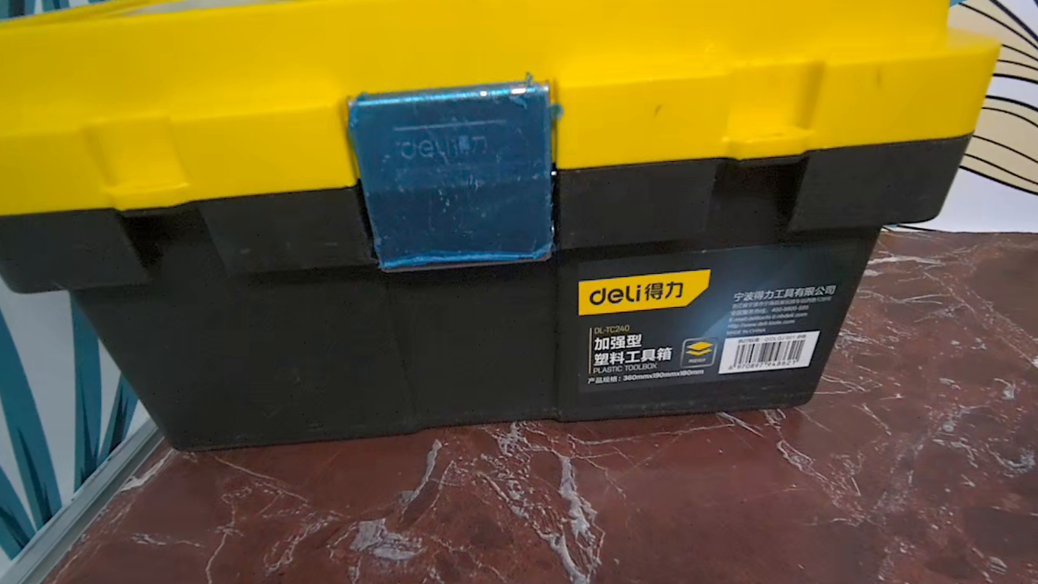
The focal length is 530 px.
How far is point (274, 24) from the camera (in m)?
0.163
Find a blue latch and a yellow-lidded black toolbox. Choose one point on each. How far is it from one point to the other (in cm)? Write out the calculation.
Blue latch: at (451, 149), depth ~ 17.2 cm
Yellow-lidded black toolbox: at (504, 189), depth ~ 17.9 cm
Offset in the image plane ~ 2.0 cm
Depth offset = 17.9 - 17.2 = 0.7 cm
Total distance = sqrt(offset in the image plane**2 + depth offset**2) = sqrt(2.0**2 + 0.7**2) = 2.1 cm
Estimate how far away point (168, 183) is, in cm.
17.7
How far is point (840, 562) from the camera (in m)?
0.206
